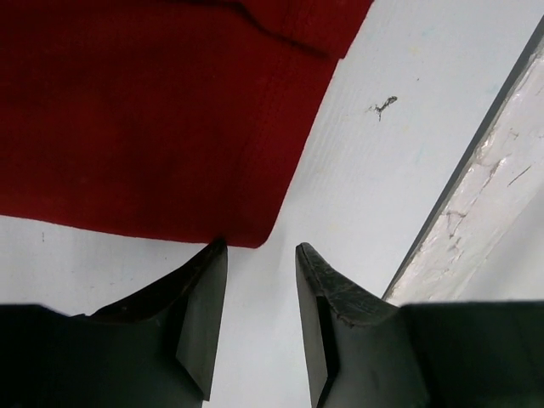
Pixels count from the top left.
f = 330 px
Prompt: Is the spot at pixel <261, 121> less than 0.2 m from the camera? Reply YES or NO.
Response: YES.

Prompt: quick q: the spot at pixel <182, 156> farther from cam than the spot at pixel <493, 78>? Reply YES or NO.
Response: NO.

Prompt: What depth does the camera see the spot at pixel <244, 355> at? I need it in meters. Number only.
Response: 0.231

